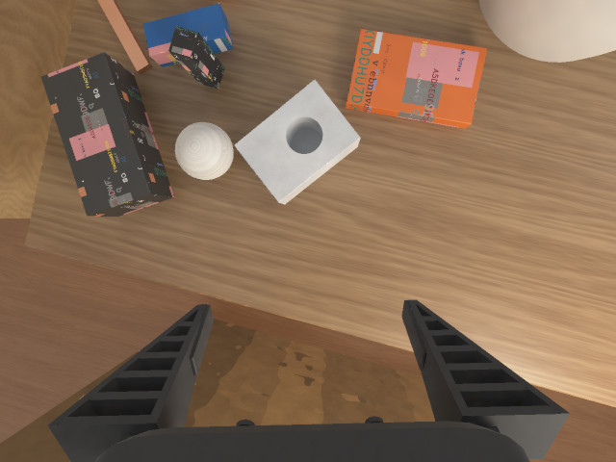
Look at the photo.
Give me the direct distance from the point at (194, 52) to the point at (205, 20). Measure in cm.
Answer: Roughly 7.7 cm
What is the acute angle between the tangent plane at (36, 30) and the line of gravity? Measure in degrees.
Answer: Roughly 0°
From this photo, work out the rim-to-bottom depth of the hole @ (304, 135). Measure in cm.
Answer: Roughly 4.4 cm
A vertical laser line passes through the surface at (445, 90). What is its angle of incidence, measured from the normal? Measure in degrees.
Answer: Roughly 0°
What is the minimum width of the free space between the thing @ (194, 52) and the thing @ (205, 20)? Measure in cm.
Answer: Roughly 0.8 cm
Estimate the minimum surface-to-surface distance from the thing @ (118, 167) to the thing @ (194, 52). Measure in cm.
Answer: Roughly 7.6 cm
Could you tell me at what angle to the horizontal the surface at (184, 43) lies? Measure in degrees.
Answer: Roughly 0°
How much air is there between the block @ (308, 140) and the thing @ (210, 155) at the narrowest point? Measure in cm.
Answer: Roughly 0.7 cm
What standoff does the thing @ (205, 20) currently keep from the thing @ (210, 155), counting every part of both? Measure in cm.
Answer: Roughly 9.0 cm
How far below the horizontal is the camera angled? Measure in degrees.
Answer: Roughly 85°
